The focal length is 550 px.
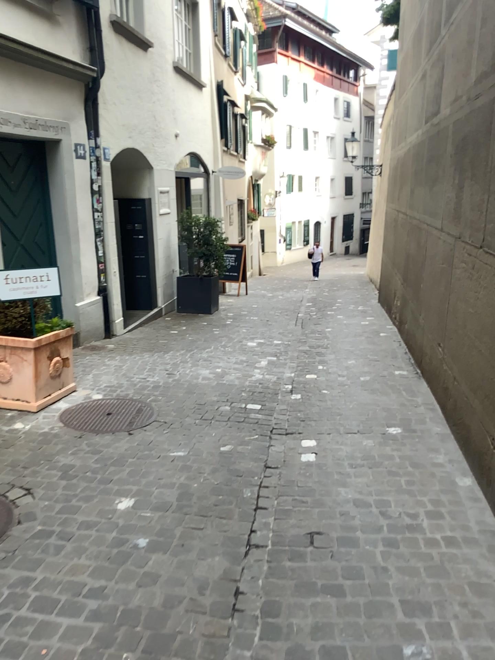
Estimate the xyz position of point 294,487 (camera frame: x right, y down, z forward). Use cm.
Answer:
(26, 91, 301)

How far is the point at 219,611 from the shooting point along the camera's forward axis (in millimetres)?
2066

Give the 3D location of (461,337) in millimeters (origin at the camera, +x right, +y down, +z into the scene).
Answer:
(1434, 100, 3645)

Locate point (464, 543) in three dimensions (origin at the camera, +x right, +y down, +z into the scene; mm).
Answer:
(966, 982, 2426)

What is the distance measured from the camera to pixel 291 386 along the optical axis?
4.76m

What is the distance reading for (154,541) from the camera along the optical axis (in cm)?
248

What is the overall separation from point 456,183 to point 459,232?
0.39 metres

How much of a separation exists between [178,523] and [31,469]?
106cm

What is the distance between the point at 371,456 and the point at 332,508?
2.21 feet

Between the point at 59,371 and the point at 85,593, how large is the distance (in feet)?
8.10

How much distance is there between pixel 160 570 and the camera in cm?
229

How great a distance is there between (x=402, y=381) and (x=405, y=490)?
6.55 feet

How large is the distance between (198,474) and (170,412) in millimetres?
1070

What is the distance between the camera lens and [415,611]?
2.02 meters

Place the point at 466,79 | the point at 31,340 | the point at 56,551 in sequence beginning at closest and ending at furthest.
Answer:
the point at 56,551, the point at 466,79, the point at 31,340

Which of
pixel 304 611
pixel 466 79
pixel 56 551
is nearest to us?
pixel 304 611

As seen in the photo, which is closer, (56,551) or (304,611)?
(304,611)

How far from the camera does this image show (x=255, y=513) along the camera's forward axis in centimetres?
275

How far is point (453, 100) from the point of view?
3.91m

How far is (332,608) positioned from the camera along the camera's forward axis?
6.75 feet

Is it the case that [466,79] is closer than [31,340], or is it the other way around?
[466,79]

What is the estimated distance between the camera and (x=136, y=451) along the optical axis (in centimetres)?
345

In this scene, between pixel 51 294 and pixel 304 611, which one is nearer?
pixel 304 611
